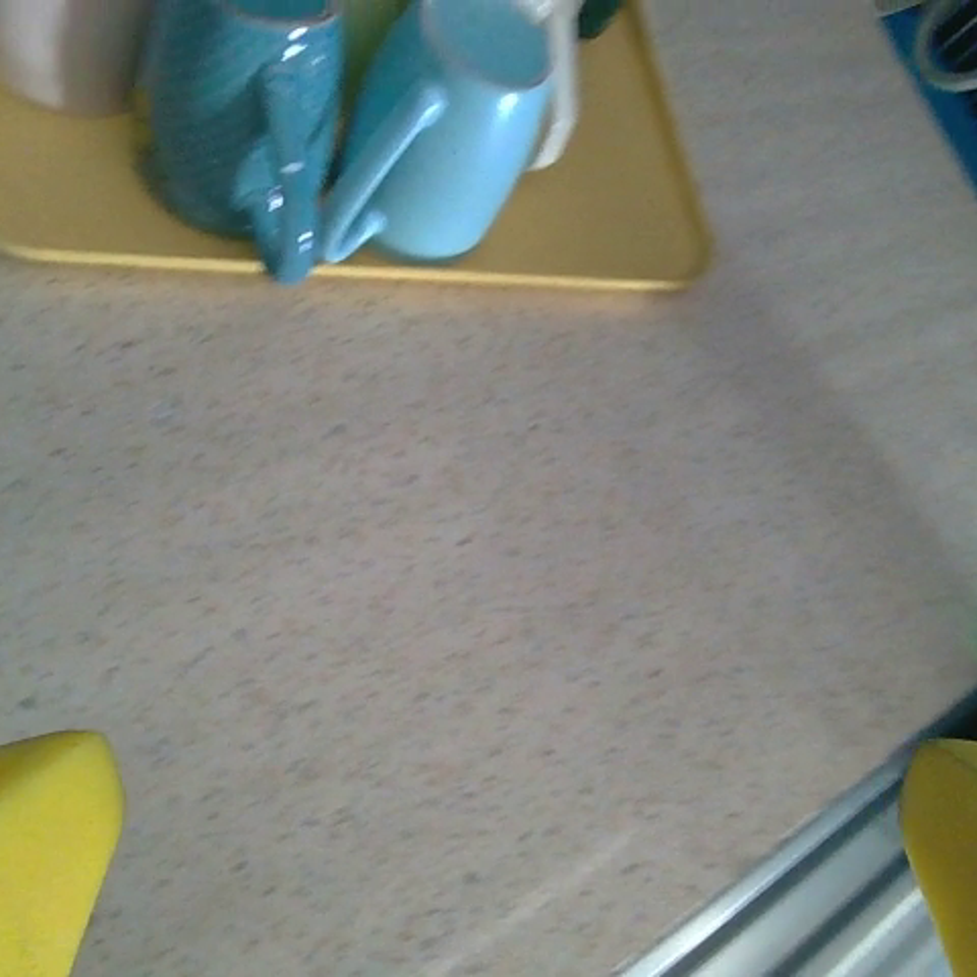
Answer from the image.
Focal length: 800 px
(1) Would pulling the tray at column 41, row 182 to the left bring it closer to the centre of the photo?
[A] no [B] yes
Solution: [A] no
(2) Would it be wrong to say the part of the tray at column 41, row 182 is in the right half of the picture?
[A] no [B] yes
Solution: [B] yes
